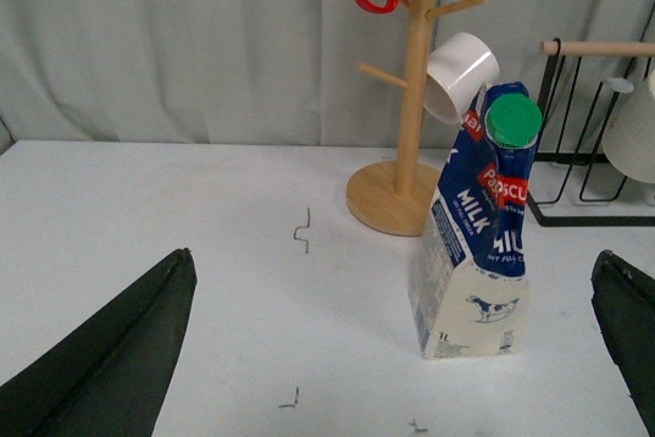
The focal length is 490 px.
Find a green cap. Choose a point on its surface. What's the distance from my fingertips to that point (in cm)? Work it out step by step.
Where the fingertips would meet: at (383, 254), depth ≈ 10.2 cm
Green cap: at (515, 120), depth ≈ 28.1 cm
Ahead = object depth − fingertip depth = 28.1 − 10.2 = 17.9 cm
Right of the fingertips ≈ 9.2 cm
Down from the fingertips ≈ -4.0 cm
Total distance = √(ahead² + right² + down²) = √(17.9² + 9.2² + (-4.0)²) = 20.5 cm
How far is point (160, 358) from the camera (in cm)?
8.5
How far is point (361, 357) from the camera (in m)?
0.38
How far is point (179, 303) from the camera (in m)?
0.09
